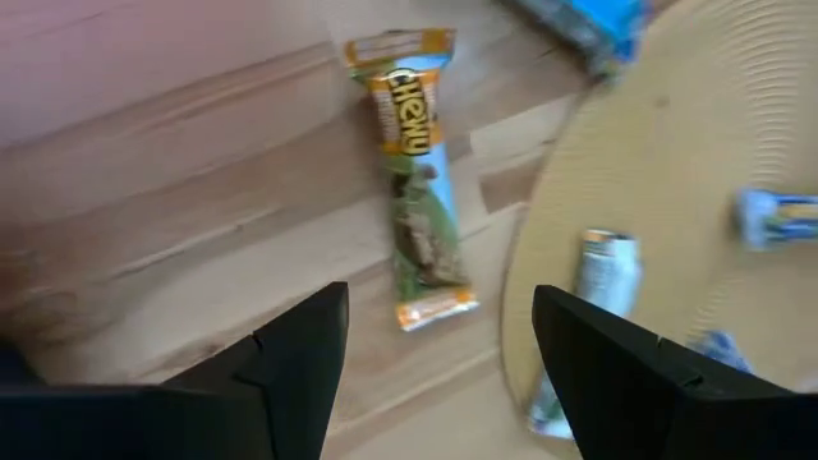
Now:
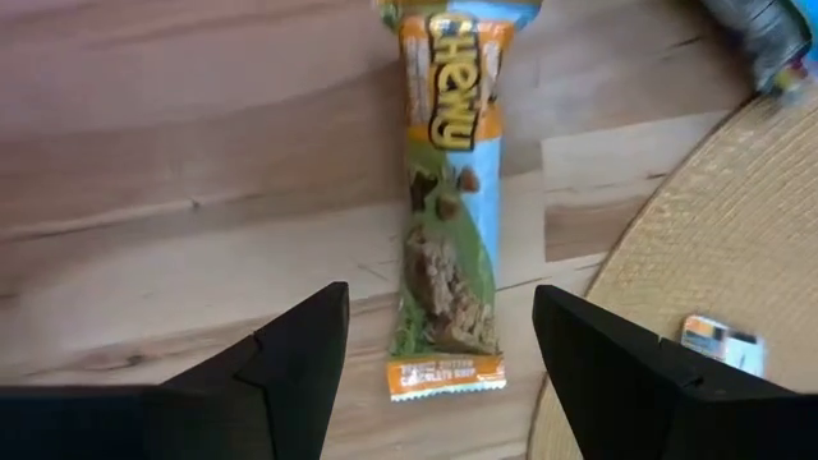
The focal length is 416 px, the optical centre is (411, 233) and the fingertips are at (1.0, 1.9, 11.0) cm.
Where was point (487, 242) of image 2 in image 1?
[449, 209]
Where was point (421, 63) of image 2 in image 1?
[387, 104]
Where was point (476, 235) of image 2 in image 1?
[440, 206]
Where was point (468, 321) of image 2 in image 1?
[445, 264]
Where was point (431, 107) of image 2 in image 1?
[398, 131]
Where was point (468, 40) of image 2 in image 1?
[414, 85]
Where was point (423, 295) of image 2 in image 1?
[412, 253]
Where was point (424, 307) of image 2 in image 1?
[414, 262]
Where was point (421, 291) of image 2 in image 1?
[410, 251]
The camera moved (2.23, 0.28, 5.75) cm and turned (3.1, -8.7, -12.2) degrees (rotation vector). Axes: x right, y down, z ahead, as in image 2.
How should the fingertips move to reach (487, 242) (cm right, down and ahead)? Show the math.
In image 1: (449, 209)
Lens distortion: small
With the camera's turn undone = (449, 209) rotated by (-3.1, 8.7, 12.2) degrees = (516, 247)
Parallax in x = 516 - 487 = 29 px
Pixels from centre = 516 - 411 = 105 px
Depth = (focal length * move right - pixels from centre * move ahead) / parallax = (416 * 2.23 - 105 * 5.75) / 29 = (927.68 - 603.75) / 29 = 323.93 / 29 = 11.2 cm
Right of the camera = (x - centre x) * depth / focal length = (487 - 411) * 11.2 / 416 = 2.0 cm
Down from the camera = (y - centre y) * depth / focal length = (242 - 233) * 11.2 / 416 = 0.2 cm
From the fingertips = (right, down, depth) - fingertips = (2.0, 0.2, 11.2) - (1.0, 1.9, 11.0) = (1.0, -1.7, 0.2) cm
Between the fingers? maybe
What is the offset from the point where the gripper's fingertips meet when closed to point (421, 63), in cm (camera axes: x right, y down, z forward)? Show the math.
In image 1: (387, 104)
Lens distortion: small
With the camera's turn undone = (387, 104) rotated by (-3.1, 8.7, 12.2) degrees = (475, 132)
Parallax in y = 132 - 63 = 69 px
Pixels from centre = 132 - 233 = -101 px
Depth = (focal length * move down - pixels from centre * move ahead) / parallax = (416 * 0.28 - (-101) * 5.75) / 69 = (116.48 - (-580.75)) / 69 = 697.23 / 69 = 10.1 cm
Right of the camera = (x - centre x) * depth / focal length = (421 - 411) * 10.1 / 416 = 0.2 cm
Down from the camera = (y - centre y) * depth / focal length = (63 - 233) * 10.1 / 416 = -4.1 cm
From the fingertips = (right, down, depth) - fingertips = (0.2, -4.1, 10.1) - (1.0, 1.9, 11.0) = (-0.8, -6.0, -0.9) cm
Between the fingers? no
